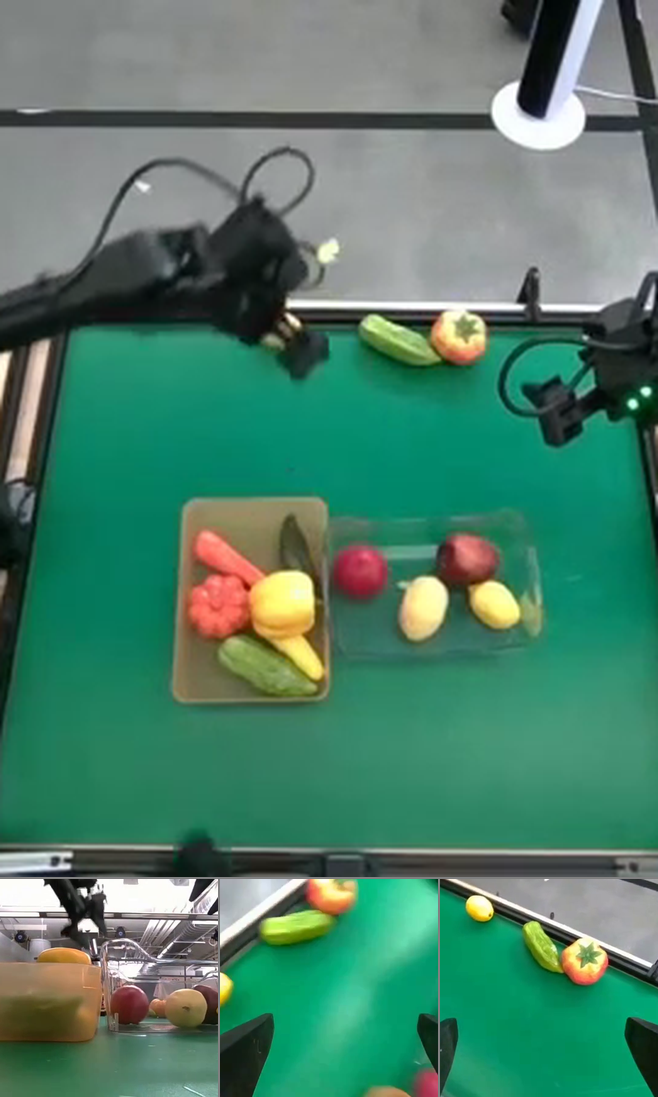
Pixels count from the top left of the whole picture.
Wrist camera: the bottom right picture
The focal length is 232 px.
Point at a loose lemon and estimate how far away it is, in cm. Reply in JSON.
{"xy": [480, 908], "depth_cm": 49.5}
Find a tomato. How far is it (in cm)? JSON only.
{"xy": [583, 960], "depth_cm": 39.0}
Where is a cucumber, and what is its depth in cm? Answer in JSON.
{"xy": [541, 946], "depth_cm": 43.5}
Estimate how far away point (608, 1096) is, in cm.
35.1
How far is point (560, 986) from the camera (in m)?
0.441
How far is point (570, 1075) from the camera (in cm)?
37.0
